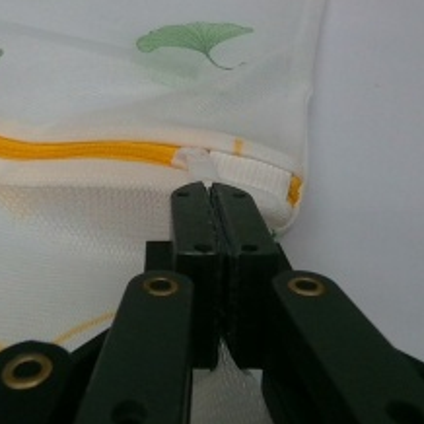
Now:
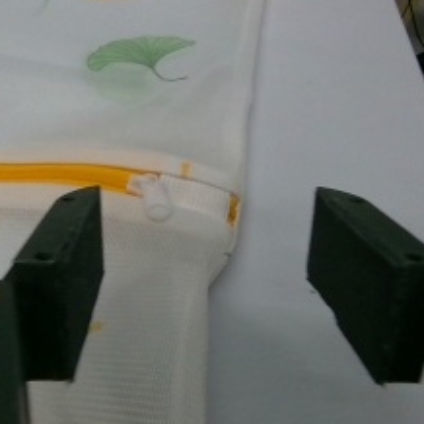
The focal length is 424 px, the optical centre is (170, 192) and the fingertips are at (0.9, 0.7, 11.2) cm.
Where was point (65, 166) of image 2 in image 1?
[110, 144]
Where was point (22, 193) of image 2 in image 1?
[64, 170]
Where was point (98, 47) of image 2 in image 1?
[149, 31]
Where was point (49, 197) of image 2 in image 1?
[93, 174]
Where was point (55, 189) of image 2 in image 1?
[99, 165]
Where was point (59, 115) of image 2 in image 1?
[107, 98]
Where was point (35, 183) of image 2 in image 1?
[78, 160]
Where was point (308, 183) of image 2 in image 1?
[376, 184]
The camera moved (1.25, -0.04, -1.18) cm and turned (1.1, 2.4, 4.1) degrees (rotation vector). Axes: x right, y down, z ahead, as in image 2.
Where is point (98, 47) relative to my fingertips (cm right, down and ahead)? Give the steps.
Match in image 1: (149, 31)
Lens distortion: small
Without the rotation = (149, 31) rotated by (-1.1, -2.4, -4.1) degrees = (120, 42)
Disparity in x = 120 - 98 = 22 px
Pixels from centre = 120 - 170 = -50 px
Depth = (focal length * move right - pixels from centre * move ahead) / disparity = (424 * 1.25 - (-50) * (-1.18)) / 22 = (530 - 59) / 22 = 471 / 22 = 21.4 cm
Right of the camera = (x - centre x) * depth / focal length = (98 - 170) * 21.4 / 424 = -3.6 cm
Down from the camera = (y - centre y) * depth / focal length = (47 - 192) * 21.4 / 424 = -7.3 cm
Offset = (right, down, depth) - fingertips = (-3.6, -7.3, 21.4) - (0.9, 0.7, 11.2) = (-4.5, -8.0, 10.2) cm
Would closing now pinch that exact spot? no
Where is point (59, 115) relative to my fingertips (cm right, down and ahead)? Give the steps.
Match in image 1: (107, 98)
Lens distortion: small
Without the rotation = (107, 98) rotated by (-1.1, -2.4, -4.1) degrees = (83, 111)
Disparity in x = 83 - 59 = 24 px
Pixels from centre = 83 - 170 = -87 px
Depth = (focal length * move right - pixels from centre * move ahead) / disparity = (424 * 1.25 - (-87) * (-1.18)) / 24 = (530 - 102.66) / 24 = 427.34 / 24 = 17.8 cm
Right of the camera = (x - centre x) * depth / focal length = (59 - 170) * 17.8 / 424 = -4.7 cm
Down from the camera = (y - centre y) * depth / focal length = (115 - 192) * 17.8 / 424 = -3.2 cm
Offset = (right, down, depth) - fingertips = (-4.7, -3.2, 17.8) - (0.9, 0.7, 11.2) = (-5.6, -3.9, 6.6) cm
Would closing now pinch that exact spot? no
